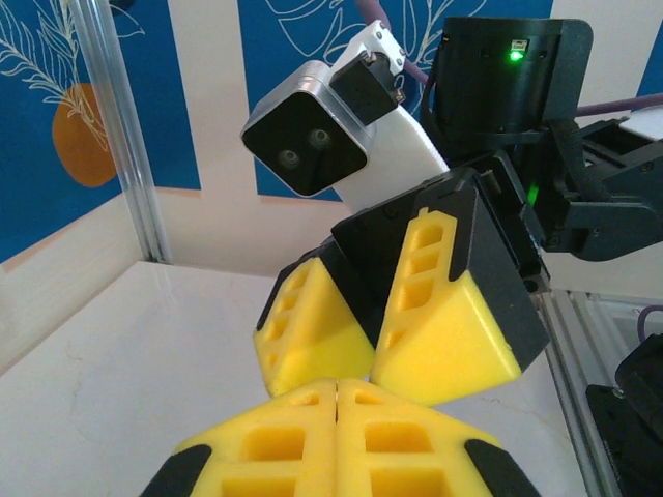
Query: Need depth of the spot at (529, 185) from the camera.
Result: 22.5 cm
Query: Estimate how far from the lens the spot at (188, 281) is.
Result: 71.9 cm
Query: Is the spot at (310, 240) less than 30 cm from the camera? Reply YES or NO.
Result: NO
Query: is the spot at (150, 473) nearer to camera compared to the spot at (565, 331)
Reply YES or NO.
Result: YES
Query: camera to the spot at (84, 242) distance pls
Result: 66.9 cm
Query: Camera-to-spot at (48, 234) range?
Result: 60.1 cm
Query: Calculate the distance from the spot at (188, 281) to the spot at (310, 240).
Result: 22.8 cm
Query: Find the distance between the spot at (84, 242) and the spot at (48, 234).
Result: 7.0 cm
